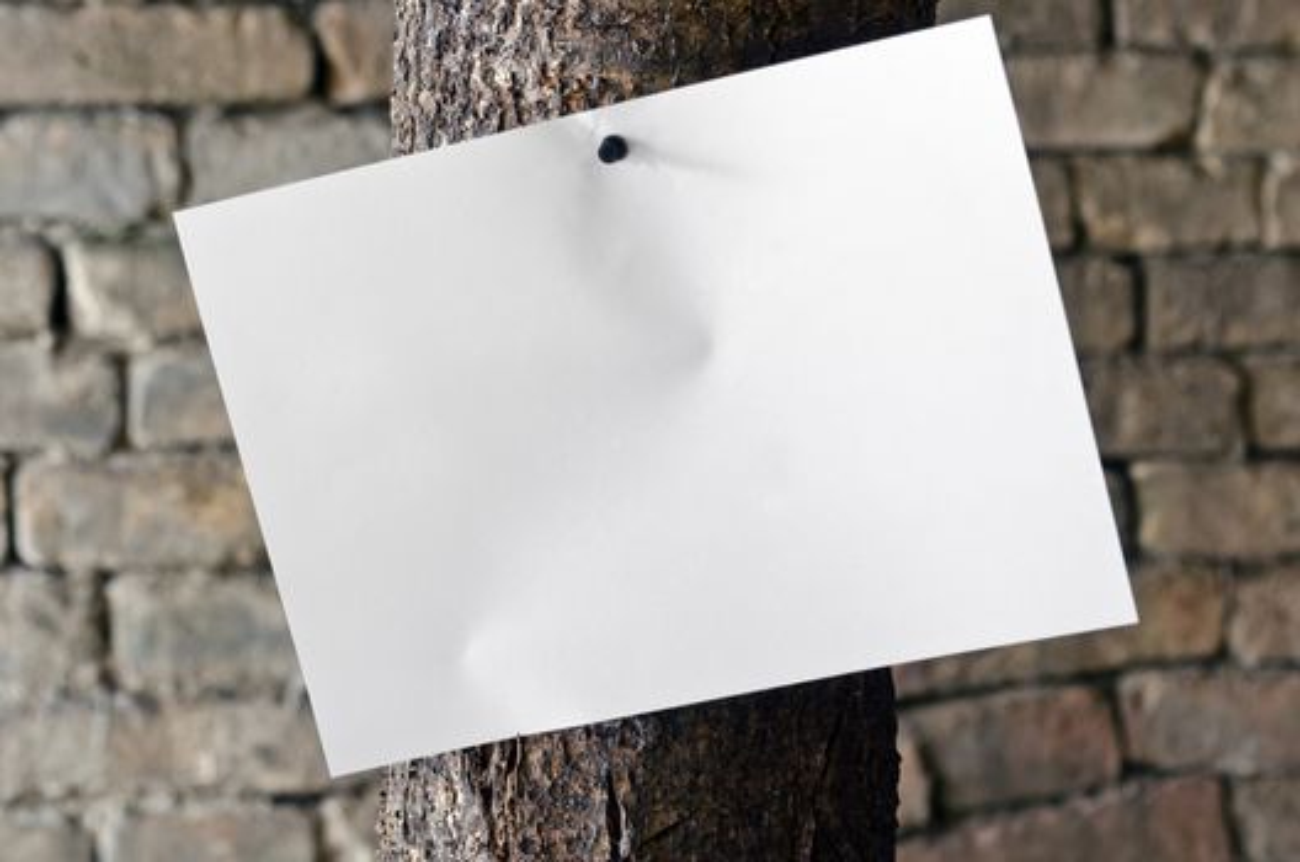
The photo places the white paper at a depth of 104.2 centimeters.
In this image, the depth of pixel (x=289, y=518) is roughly 105.4 centimeters.
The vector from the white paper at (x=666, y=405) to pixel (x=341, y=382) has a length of 11.7 centimeters.
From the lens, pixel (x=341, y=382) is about 104.7 centimeters away.
